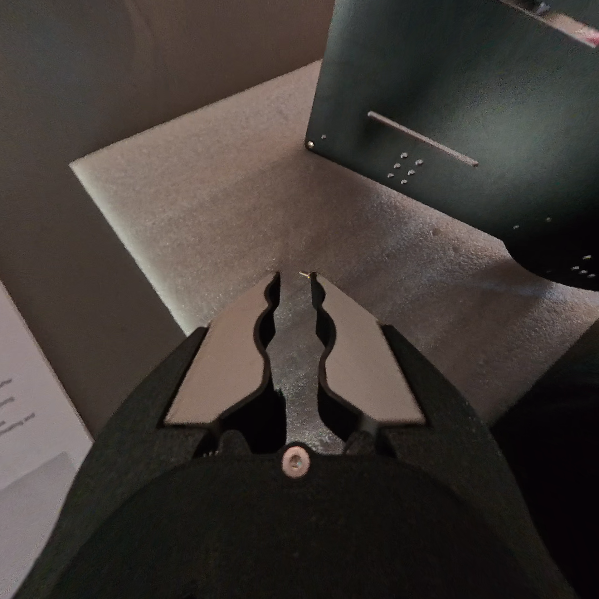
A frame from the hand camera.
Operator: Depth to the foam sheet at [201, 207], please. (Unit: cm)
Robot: 15.3
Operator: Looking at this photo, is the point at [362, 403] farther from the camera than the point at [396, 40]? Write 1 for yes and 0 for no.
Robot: 0
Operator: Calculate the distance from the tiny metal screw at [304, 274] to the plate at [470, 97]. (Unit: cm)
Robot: 11.7
